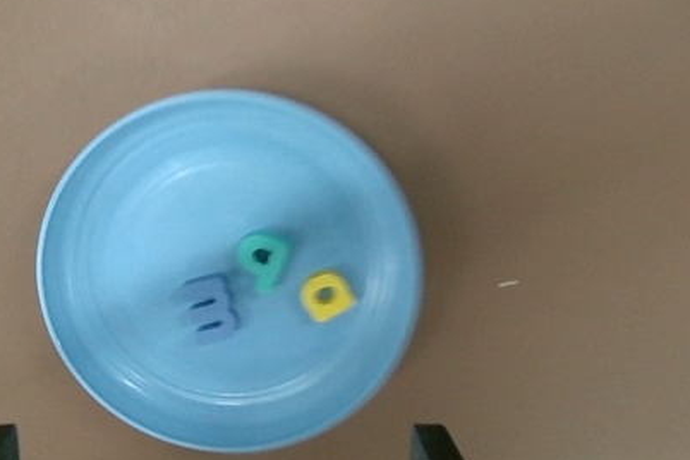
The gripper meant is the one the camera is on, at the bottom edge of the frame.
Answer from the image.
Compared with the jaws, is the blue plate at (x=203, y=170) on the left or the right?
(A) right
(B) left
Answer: (B) left
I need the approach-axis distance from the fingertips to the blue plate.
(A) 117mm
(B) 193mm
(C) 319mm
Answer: (B) 193mm
